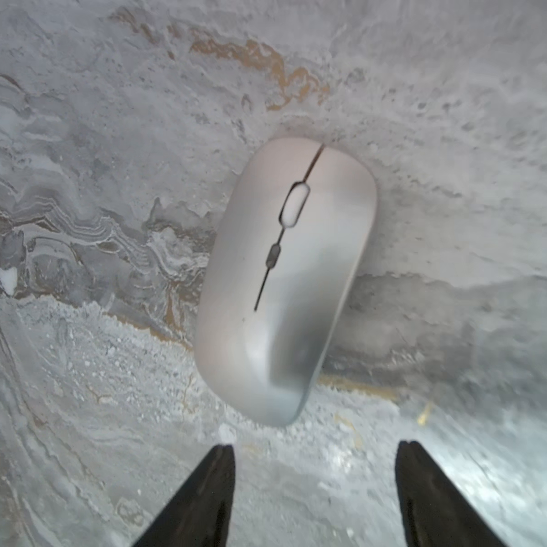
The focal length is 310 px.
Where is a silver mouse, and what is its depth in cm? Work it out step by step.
Location: (297, 221)
Opposite edges: (229, 404), (325, 147)
Size in pixels = √((325 - 229)² + (404 - 147)²) = 274 px
Actual size ≈ 10.2 cm
Depth = focal length × actual size / size in pixels = 310 × 10.2 / 274 = 11.5 cm
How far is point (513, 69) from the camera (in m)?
0.100
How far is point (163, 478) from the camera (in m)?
0.168
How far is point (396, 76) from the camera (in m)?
0.112
